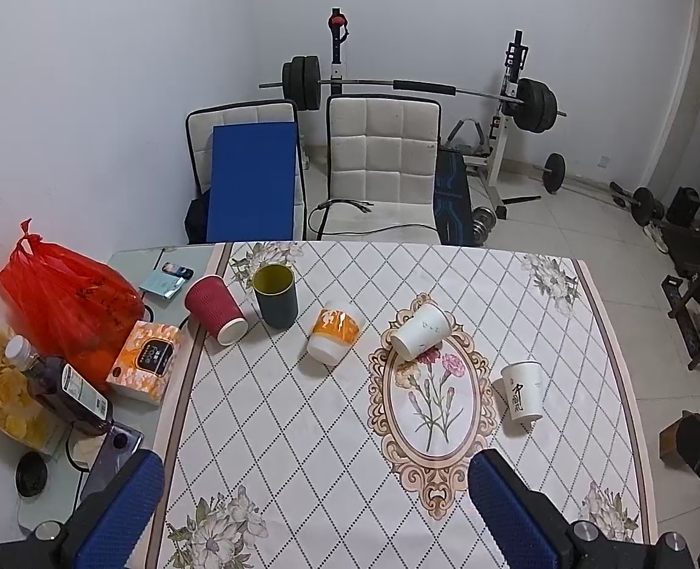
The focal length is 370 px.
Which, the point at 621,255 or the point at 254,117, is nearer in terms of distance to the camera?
the point at 254,117

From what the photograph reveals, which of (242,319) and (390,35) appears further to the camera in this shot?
(390,35)

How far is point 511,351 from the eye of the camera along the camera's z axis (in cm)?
63.0

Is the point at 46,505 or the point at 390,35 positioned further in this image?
the point at 390,35

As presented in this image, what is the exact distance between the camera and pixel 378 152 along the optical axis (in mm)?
1287

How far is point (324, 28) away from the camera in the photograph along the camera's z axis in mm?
1763

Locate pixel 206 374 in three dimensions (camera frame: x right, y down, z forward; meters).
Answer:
(-0.242, 0.149, 0.585)

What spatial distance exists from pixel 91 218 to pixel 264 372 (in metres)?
0.560

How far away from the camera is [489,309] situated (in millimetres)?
693

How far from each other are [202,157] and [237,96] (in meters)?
0.632

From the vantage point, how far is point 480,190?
2.270m

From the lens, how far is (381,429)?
20.89 inches

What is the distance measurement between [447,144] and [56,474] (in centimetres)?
250.6

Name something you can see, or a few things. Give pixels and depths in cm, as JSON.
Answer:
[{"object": "patterned tablecloth", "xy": [286, 476], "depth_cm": 47.6}, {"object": "dark green cup", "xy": [275, 295], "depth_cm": 57.3}, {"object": "orange-and-white cup", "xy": [332, 333], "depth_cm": 56.7}, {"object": "white paper cup", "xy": [421, 330], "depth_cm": 58.5}, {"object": "dark bottle", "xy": [59, 386], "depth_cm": 39.3}, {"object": "orange tissue box", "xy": [145, 360], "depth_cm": 54.1}]

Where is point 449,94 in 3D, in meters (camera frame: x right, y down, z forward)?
(0.546, -1.030, 1.769)

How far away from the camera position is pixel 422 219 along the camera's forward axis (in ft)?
4.437

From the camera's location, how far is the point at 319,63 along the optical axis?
5.841 ft

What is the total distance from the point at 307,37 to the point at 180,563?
2.325m
